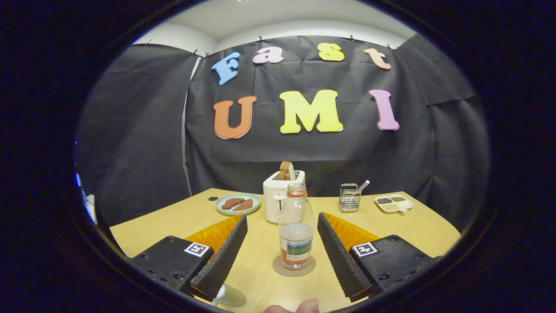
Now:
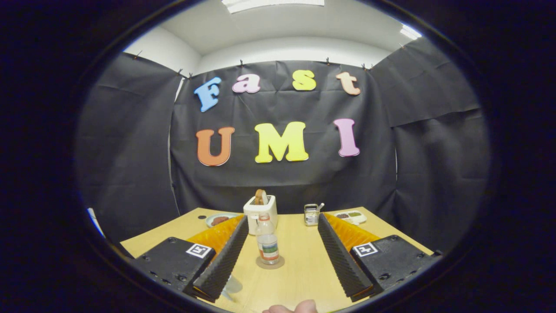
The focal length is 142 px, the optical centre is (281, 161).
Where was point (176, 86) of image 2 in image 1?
[191, 65]
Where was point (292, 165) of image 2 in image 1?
[324, 137]
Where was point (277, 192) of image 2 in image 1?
[306, 168]
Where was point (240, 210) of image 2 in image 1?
[260, 189]
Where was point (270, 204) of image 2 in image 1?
[299, 179]
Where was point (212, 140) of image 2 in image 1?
[230, 110]
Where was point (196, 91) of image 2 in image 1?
[214, 66]
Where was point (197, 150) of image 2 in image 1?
[214, 122]
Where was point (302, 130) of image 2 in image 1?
[334, 98]
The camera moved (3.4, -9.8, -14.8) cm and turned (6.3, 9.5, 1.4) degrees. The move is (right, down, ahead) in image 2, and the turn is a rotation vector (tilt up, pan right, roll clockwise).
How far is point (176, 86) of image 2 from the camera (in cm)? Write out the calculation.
Match in image 1: (191, 65)
Lens distortion: too large to triangulate
Estimated depth ≈ 97.6 cm
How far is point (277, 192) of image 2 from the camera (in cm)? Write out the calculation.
Match in image 1: (306, 168)
Lens distortion: small
With the camera's turn undone = (306, 168) rotated by (-6.3, -9.5, -1.4) degrees = (283, 183)
Parallax in y = 183 − 192 = -9 px, too small to triangulate
Estimated depth ≈ 89.7 cm
